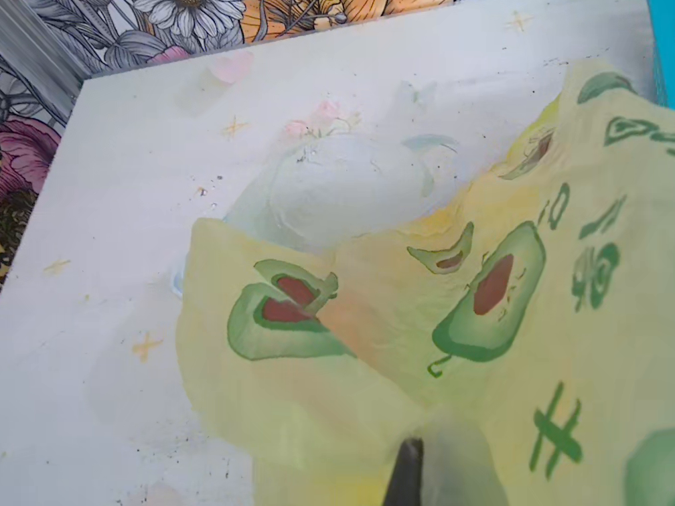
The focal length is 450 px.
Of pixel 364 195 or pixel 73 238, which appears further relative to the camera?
pixel 73 238

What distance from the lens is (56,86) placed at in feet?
2.042

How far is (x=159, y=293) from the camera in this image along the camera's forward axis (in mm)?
428

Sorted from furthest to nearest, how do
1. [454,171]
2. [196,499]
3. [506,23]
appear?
[506,23] → [454,171] → [196,499]

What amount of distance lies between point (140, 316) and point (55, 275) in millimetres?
105

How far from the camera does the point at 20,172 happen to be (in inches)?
22.83

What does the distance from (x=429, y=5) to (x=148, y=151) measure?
36.2cm

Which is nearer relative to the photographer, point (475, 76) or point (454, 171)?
point (454, 171)

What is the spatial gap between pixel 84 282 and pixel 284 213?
18.4cm

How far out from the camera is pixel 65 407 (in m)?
0.403

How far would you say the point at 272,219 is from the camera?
0.429m

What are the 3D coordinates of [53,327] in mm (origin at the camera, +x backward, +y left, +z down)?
(-443, 232, 55)

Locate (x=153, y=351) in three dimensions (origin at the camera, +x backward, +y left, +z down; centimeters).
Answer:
(-40.3, 14.0, 7.0)

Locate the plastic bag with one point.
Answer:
[669, 309]

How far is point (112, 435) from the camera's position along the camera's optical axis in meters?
0.381

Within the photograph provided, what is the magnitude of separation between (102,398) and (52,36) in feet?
1.410

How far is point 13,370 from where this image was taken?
43.4 cm

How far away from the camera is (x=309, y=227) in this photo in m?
0.413
